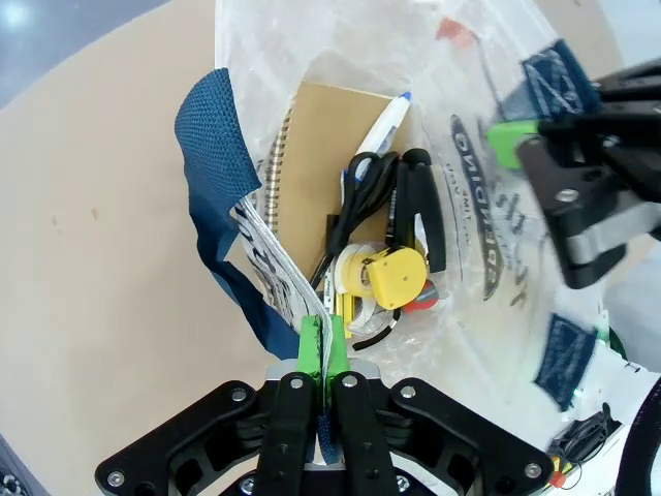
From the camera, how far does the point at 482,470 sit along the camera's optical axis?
7.3cm

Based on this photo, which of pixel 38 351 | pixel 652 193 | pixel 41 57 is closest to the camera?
pixel 652 193

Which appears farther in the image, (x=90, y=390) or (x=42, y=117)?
(x=90, y=390)

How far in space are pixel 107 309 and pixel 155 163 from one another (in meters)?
0.177

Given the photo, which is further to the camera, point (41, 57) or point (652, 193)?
point (41, 57)

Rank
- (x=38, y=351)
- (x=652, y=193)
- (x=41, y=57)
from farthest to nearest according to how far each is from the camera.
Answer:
(x=38, y=351) → (x=41, y=57) → (x=652, y=193)

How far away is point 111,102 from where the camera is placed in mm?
343

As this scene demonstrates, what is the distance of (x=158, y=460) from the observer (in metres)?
0.075

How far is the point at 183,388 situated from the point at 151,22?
43.2 centimetres

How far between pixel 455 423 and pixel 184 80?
400 millimetres

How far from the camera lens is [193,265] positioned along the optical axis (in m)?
0.390

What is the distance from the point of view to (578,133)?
0.342ft

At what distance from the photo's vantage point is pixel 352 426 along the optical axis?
0.091 metres

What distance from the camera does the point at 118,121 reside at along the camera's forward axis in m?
0.349

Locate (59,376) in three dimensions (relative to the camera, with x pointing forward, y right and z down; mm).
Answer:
(381, -354, 162)

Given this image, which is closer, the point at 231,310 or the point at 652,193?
the point at 652,193

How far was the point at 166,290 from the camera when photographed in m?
0.390

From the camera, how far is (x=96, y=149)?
349 mm

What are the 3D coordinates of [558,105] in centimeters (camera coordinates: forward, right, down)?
(11.2, 8.3, -5.4)

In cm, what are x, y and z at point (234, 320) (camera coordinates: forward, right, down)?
(40.8, -10.7, 7.6)

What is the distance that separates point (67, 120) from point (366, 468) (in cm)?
45.1

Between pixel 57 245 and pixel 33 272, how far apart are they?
5.4 centimetres

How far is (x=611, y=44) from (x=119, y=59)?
733 millimetres
